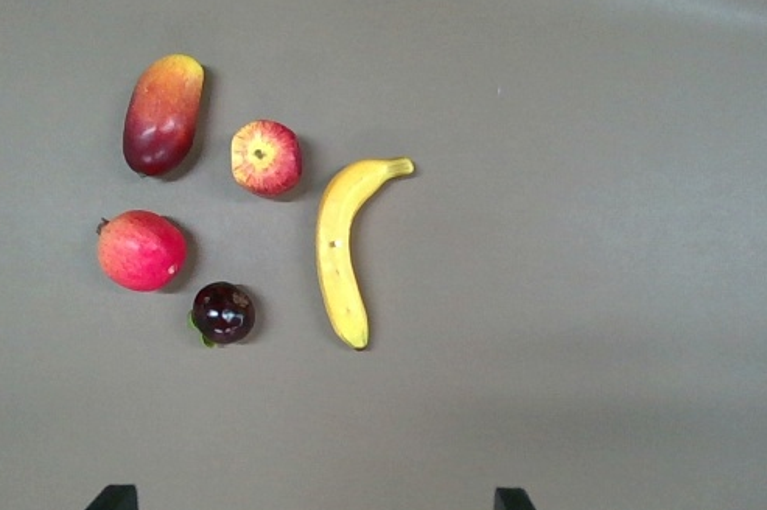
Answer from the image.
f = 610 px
Width-wise, the apple at (266, 164) comes in at 6.2 centimeters.
A grasp on the plain pinkish-red round fruit at (139, 249) requires a jaw opening of about 8.0 centimeters.
The true width of the dark fruit at (221, 314) is 5.9 centimeters.
The estimated depth of the dark fruit at (221, 314) from the camera is 57.1 centimeters.
